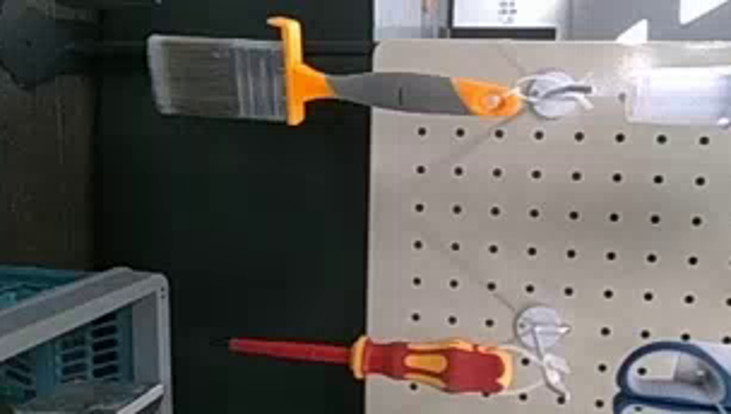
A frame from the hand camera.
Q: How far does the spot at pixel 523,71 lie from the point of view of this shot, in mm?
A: 369mm
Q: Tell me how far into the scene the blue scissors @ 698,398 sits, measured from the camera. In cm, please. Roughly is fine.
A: 28cm
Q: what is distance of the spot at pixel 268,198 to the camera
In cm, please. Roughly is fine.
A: 44cm
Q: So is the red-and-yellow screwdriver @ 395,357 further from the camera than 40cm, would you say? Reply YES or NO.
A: NO
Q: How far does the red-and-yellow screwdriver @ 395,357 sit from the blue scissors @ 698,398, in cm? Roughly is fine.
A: 18cm
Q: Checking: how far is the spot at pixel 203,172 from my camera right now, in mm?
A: 453mm
